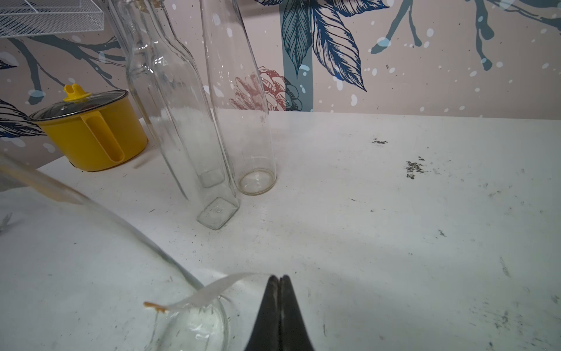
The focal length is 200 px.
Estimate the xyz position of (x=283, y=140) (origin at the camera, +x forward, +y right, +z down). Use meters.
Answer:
(0.457, 0.011, -0.071)

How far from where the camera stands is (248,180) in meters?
0.303

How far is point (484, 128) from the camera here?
1.301 feet

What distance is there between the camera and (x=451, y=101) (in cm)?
46.5

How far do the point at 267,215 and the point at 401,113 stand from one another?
17.93 inches

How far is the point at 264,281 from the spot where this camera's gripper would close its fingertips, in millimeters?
134

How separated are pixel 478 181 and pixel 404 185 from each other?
0.104 metres

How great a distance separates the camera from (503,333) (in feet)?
0.528

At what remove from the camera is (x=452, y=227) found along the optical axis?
23.9 cm

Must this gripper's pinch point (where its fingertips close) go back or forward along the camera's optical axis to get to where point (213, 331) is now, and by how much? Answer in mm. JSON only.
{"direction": "forward", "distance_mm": 88}

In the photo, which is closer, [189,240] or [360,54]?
[189,240]

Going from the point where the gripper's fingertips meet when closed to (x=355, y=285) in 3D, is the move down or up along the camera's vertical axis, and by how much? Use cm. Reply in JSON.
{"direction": "down", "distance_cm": 5.7}

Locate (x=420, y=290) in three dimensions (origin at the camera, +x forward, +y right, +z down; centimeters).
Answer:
(19.2, 13.8, 10.6)

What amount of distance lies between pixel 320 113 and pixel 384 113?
0.171 metres

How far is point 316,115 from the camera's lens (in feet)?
1.789

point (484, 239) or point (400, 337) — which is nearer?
point (400, 337)

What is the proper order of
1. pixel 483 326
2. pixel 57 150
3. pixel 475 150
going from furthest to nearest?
pixel 57 150 → pixel 475 150 → pixel 483 326

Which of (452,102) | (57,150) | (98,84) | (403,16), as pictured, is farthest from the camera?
(98,84)

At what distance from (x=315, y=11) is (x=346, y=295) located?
55.1 cm

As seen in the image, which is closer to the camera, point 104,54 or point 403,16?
point 403,16

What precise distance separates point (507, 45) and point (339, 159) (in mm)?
395

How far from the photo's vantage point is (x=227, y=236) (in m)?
0.267

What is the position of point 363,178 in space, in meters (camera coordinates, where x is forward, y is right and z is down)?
(0.326, 0.139, 0.008)

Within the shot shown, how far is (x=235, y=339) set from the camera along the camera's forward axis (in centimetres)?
17.7

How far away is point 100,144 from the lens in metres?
0.385

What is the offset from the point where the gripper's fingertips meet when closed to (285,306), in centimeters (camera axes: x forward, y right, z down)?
(-2.2, 0.2, -0.4)

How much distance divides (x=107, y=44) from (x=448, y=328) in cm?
99.3
